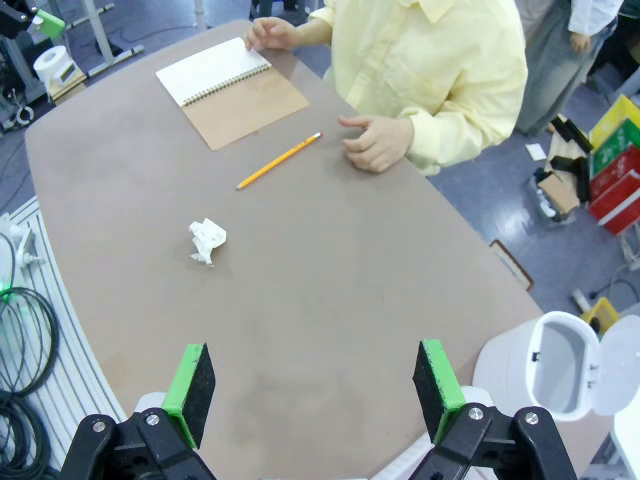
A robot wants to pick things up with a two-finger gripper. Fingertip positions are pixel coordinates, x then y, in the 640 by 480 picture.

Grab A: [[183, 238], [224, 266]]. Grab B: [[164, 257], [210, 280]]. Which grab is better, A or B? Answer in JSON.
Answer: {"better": "A", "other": "misses"}

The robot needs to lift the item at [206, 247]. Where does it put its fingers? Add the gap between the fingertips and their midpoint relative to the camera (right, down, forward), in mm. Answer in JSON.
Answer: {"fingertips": [[179, 235], [233, 248]], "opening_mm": 85, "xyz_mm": [-164, -12, 506]}

